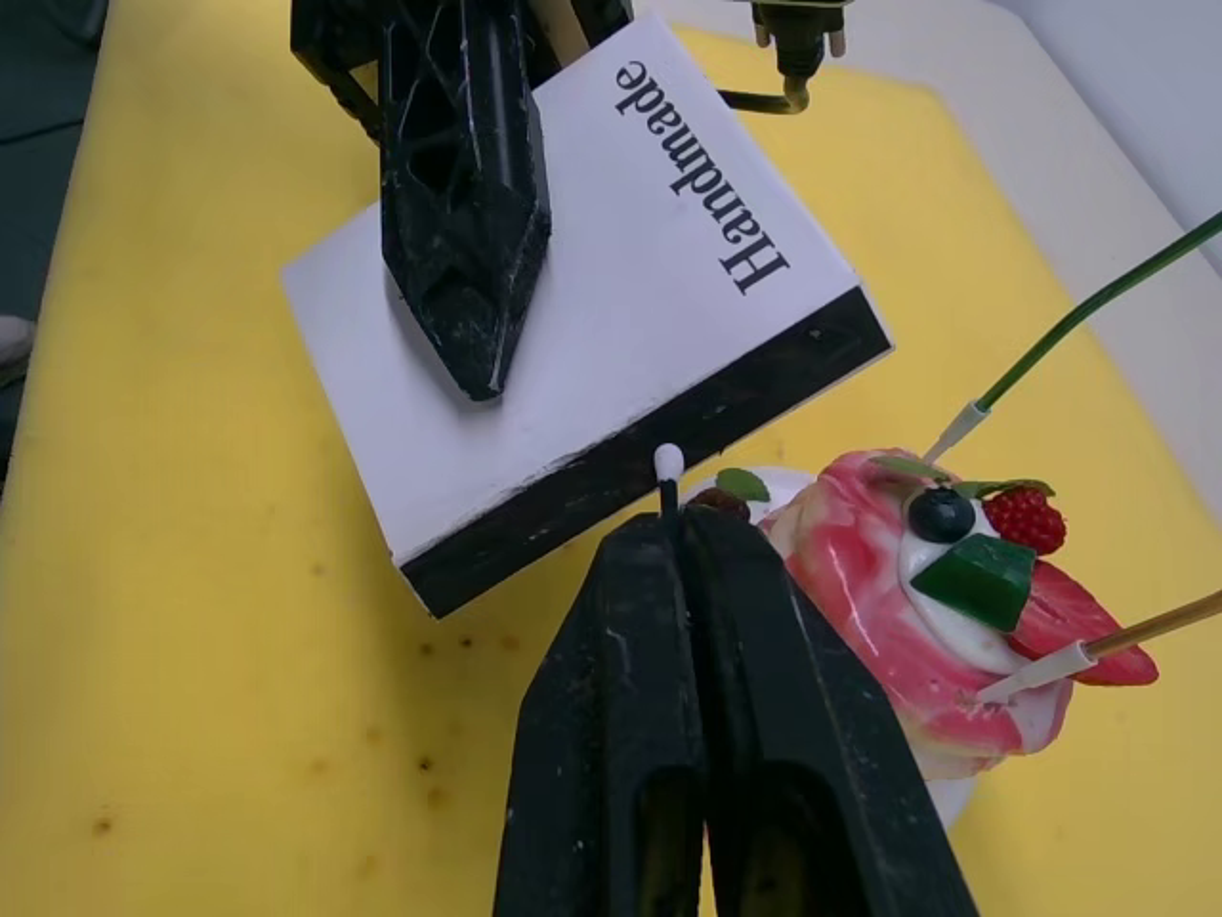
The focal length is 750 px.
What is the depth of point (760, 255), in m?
0.118
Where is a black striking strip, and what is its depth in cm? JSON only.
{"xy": [833, 342], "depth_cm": 11.5}
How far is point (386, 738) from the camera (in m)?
0.179
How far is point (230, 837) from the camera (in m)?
0.157
